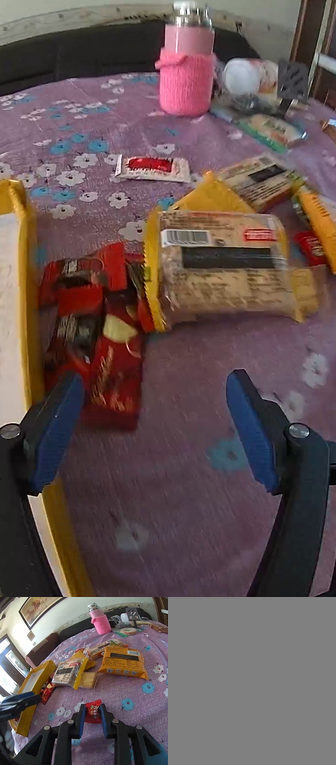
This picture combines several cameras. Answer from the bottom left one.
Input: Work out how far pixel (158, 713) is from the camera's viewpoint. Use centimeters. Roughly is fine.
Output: 7
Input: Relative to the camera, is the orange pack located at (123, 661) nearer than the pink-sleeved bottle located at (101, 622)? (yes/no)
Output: yes
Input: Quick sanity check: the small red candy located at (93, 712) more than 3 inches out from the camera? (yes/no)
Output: yes
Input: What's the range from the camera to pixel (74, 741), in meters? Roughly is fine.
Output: 0.10
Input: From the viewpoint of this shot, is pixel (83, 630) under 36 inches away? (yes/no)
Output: no
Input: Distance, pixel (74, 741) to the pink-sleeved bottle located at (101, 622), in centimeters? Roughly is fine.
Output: 45
